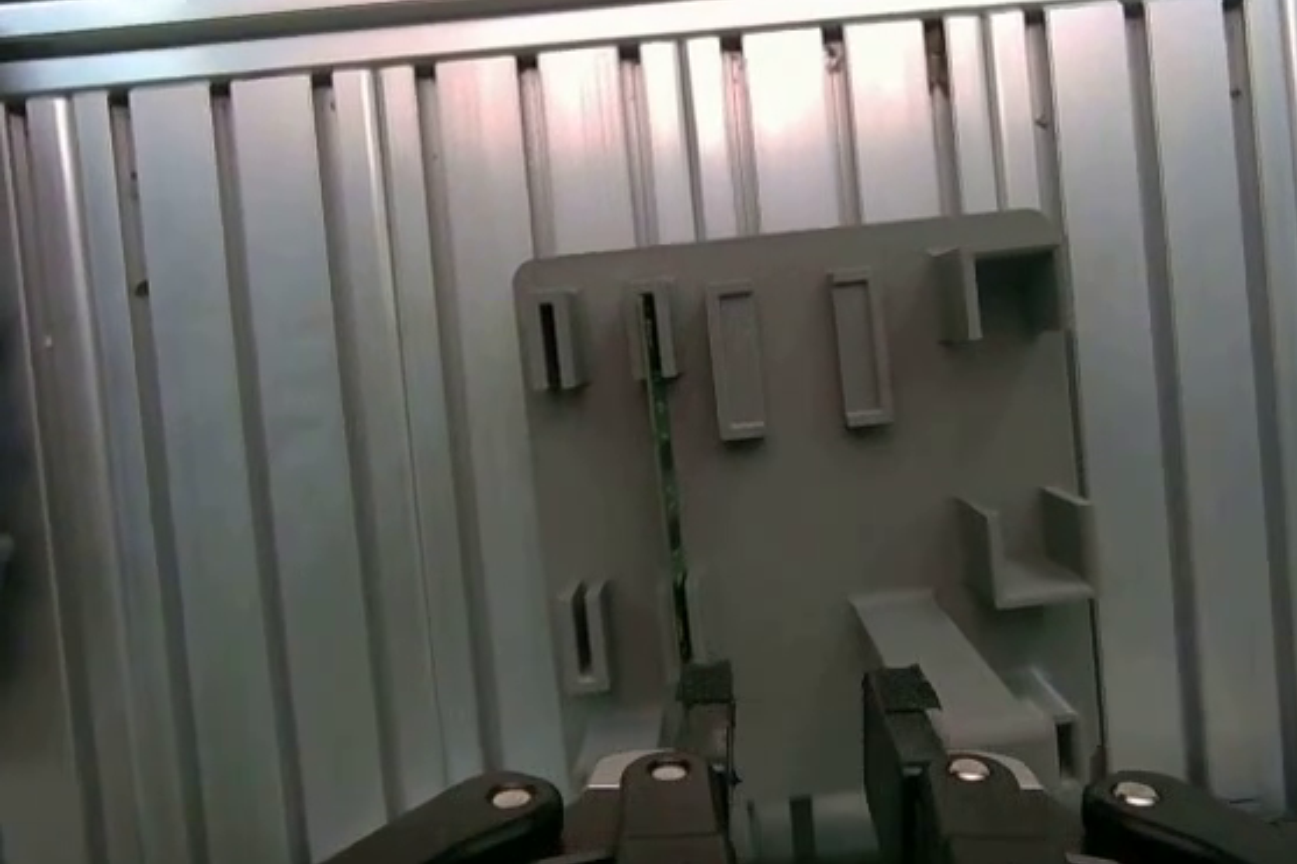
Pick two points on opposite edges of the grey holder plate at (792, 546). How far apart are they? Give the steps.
True span ~ 21.6 cm
Edge pixels: (786, 236), (841, 790)
Apparent span = sqrt((841 - 786)**2 + (790 - 236)**2) = 557 px
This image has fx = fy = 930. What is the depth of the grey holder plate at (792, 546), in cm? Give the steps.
Depth = focal length * true span / apparent span = 930 * 21.6 / 557 = 36.1 cm
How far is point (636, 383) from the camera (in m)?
0.351
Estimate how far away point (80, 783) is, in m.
0.358
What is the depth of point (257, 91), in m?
0.356
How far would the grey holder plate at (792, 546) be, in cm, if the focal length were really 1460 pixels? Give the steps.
Depth = focal length * true span / apparent span = 1460 * 21.6 / 557 = 56.6 cm
